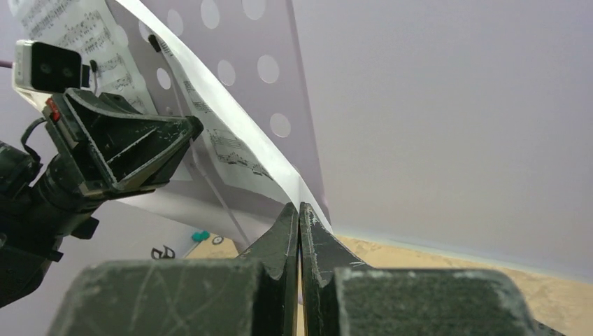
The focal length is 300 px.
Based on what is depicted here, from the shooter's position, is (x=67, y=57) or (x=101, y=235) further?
(x=101, y=235)

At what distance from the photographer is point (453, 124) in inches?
24.56

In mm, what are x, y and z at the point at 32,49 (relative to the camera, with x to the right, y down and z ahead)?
(-233, -106, 260)

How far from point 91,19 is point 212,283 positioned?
381 mm

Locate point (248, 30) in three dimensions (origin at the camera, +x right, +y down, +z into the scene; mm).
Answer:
(-38, -100, 214)

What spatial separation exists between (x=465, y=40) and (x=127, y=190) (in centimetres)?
58.0

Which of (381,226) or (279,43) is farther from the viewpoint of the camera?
(381,226)

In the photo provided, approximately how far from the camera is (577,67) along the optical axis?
1.590ft

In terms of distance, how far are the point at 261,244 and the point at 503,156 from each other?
2.190 feet

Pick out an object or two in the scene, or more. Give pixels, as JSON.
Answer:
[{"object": "page", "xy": [231, 140]}]

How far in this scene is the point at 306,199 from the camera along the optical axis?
14.2 centimetres

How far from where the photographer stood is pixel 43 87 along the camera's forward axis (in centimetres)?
26.8

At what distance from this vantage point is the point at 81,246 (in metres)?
0.77

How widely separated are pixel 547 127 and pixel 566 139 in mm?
39

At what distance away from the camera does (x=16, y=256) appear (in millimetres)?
279

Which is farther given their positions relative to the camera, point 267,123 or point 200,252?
point 200,252

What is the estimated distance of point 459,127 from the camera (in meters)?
0.62

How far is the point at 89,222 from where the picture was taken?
1.055ft
